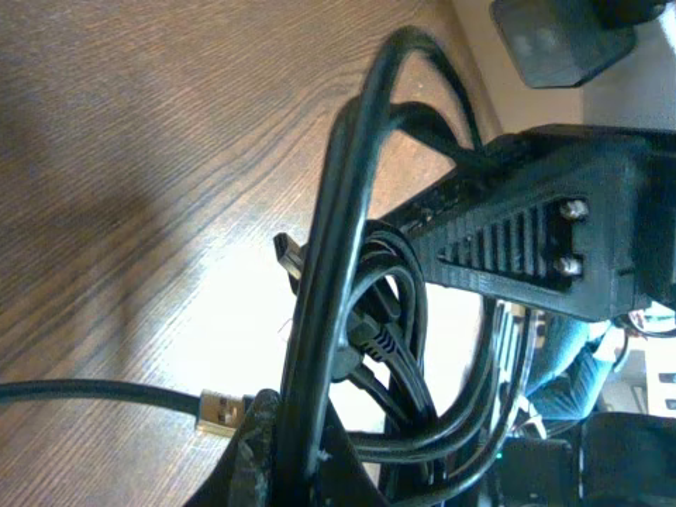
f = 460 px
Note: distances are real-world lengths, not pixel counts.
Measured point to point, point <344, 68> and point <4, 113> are 28.8 cm apart.
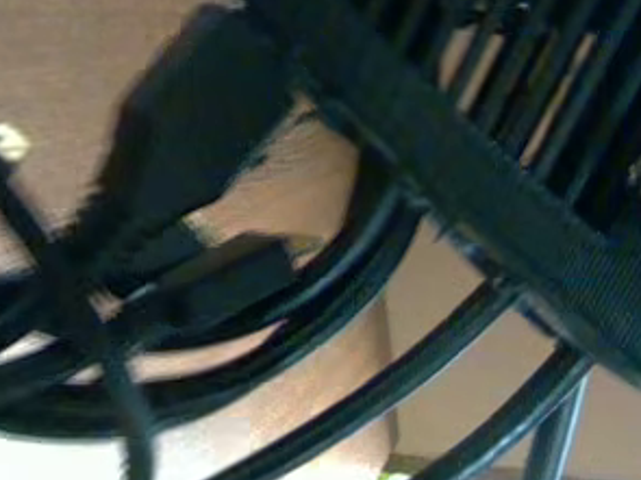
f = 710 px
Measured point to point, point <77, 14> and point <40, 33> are 3.5 cm apart.
